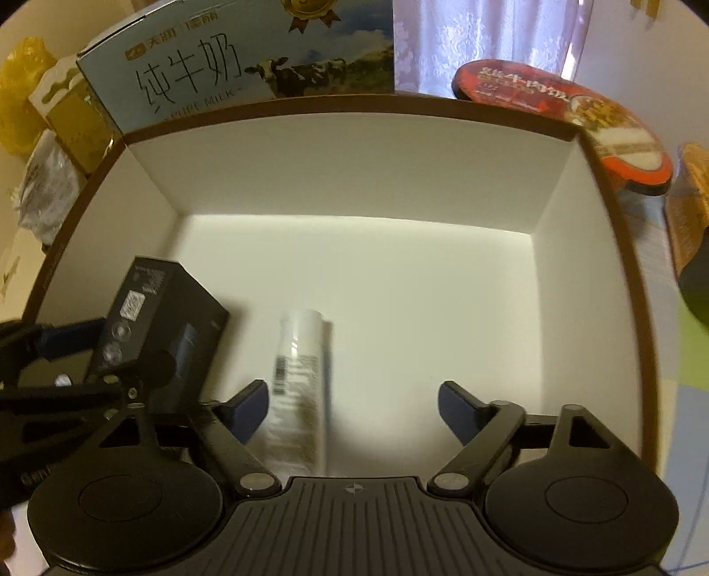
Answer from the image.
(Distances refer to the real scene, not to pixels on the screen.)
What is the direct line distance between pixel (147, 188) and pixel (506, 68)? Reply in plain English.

Somewhere around 13.3 in.

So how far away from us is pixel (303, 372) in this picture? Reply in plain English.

Somewhere near 7.6 in.

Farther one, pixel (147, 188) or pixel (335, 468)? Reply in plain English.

Pixel (147, 188), I'd say.

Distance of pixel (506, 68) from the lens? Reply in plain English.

It's 8.5 in away.

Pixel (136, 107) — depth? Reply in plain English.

It's about 8.1 in away.

